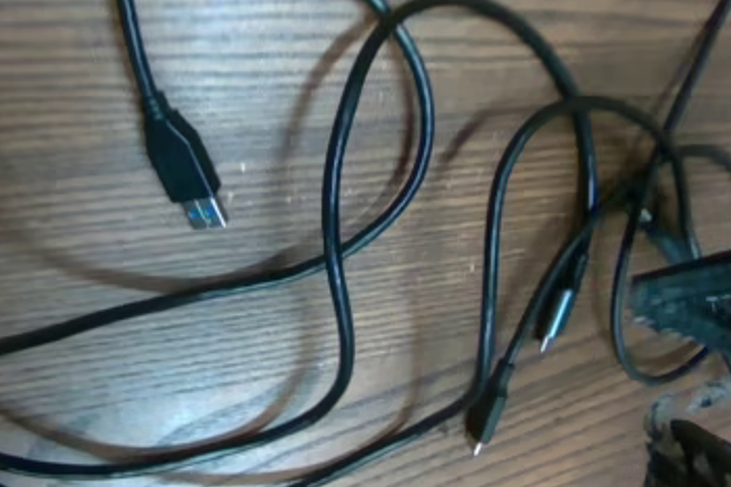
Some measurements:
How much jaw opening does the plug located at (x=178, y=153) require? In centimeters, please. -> 1.7 centimeters
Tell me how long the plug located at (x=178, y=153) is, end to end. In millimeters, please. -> 46 millimeters
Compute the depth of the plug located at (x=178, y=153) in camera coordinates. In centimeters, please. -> 21.1 centimeters
